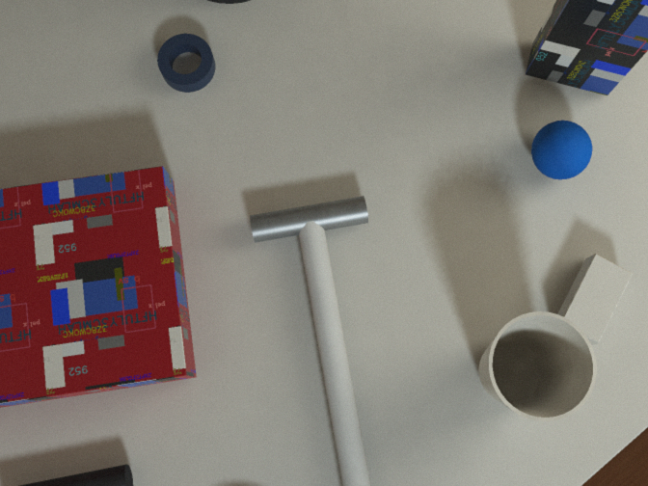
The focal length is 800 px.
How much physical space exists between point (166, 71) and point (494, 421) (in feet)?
1.512

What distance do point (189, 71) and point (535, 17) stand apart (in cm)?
35.9

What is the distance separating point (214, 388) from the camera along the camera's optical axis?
0.747 meters

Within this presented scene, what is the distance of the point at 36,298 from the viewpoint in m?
0.711

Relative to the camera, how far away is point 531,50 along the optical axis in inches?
31.62

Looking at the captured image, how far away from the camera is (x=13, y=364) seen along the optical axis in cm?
69.9

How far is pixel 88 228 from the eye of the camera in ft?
2.372

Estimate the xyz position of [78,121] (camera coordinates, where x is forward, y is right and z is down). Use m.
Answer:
(0.799, -0.243, -0.120)

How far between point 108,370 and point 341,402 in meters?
0.206

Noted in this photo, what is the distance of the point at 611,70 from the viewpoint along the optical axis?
29.49 inches

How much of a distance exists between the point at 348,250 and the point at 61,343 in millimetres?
274

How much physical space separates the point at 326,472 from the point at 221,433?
103 mm

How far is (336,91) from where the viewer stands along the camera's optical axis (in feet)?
2.638

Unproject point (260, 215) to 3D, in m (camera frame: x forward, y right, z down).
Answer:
(0.756, -0.060, -0.026)

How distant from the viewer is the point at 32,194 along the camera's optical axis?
729 mm

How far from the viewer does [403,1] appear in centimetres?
82.3

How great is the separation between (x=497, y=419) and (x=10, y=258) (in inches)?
18.31

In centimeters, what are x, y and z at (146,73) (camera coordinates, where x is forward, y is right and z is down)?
(80.9, -17.9, -17.0)
